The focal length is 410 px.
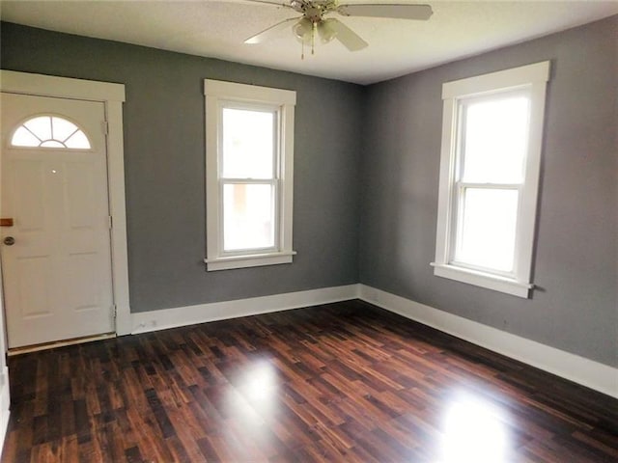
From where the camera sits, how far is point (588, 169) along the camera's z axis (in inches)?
111

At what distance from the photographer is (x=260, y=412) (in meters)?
2.48

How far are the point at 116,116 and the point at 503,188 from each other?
10.8 ft

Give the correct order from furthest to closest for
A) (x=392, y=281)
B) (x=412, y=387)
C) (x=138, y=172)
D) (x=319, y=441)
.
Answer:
1. (x=392, y=281)
2. (x=138, y=172)
3. (x=412, y=387)
4. (x=319, y=441)

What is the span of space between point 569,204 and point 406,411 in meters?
1.88

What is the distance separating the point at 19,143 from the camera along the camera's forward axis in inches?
121

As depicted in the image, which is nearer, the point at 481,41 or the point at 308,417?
the point at 308,417

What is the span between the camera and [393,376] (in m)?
2.97

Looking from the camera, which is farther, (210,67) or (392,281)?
(392,281)

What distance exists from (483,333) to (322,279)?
1.83m

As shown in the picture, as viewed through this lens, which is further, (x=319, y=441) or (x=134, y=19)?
(x=134, y=19)

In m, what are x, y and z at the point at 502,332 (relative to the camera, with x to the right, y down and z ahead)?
(1.62, 0.85, 3.40)

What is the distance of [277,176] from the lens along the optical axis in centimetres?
430

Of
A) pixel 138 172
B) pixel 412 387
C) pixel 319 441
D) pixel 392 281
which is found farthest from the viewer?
pixel 392 281

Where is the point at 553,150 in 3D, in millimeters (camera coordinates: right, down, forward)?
(1811, -597, 3002)

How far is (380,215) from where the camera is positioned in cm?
463

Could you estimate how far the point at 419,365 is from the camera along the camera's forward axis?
10.4ft

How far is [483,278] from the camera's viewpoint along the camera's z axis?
11.5 feet

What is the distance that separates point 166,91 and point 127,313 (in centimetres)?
201

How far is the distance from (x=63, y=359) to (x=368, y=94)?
3.97 metres

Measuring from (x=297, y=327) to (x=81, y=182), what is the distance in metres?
2.28

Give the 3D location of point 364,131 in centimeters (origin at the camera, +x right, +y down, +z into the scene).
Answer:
(65, -117, 476)

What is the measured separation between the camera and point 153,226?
3650mm
